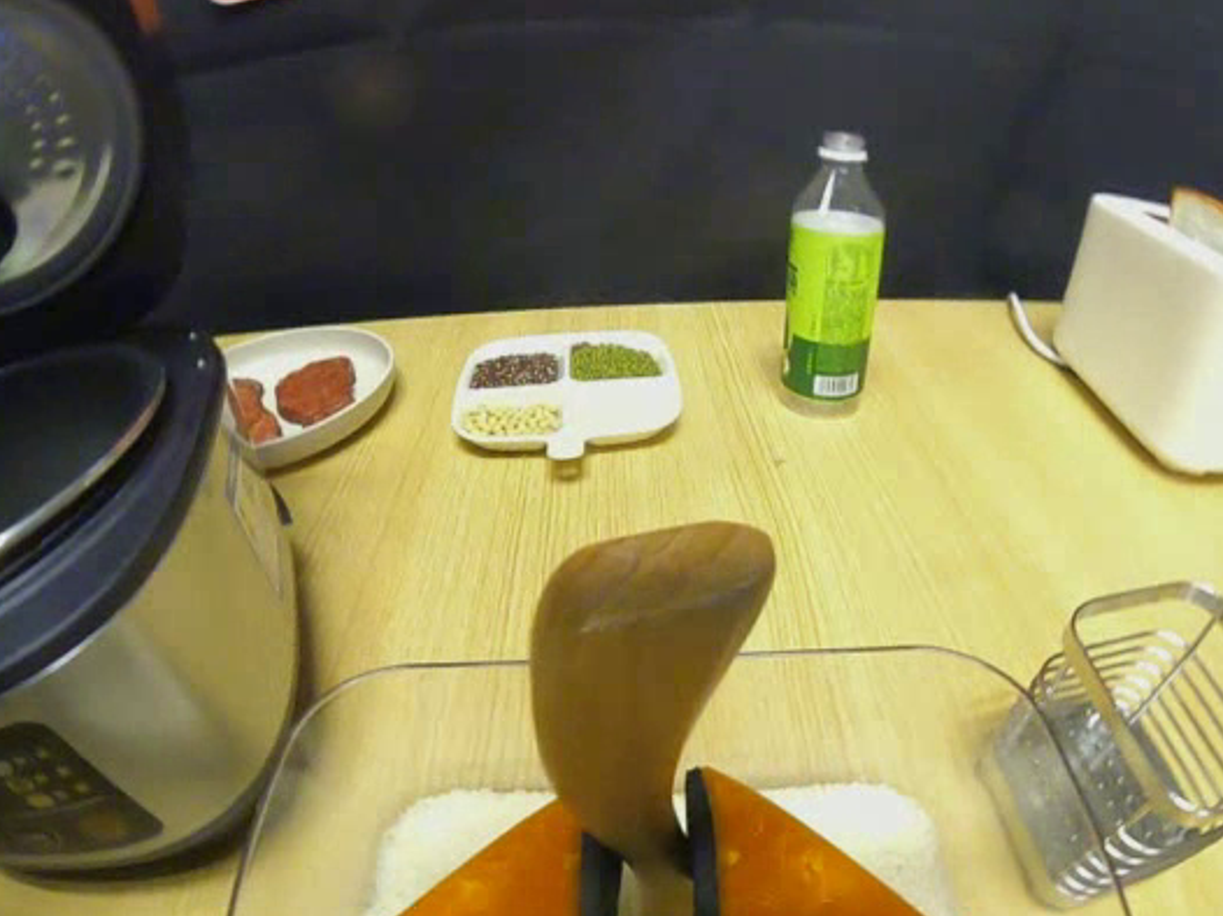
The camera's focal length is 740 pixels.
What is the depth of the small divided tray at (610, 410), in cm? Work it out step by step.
True size ≈ 15.6 cm
Edges: (452, 404), (680, 387)
Apparent size = sqrt((680 - 452)^2 + (404 - 387)^2) = 229 px
Depth = focal length * true size / apparent size = 740 * 15.6 / 229 = 50.4 cm
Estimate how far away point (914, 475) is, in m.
0.419
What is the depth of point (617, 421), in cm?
46.9
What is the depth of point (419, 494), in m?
0.427
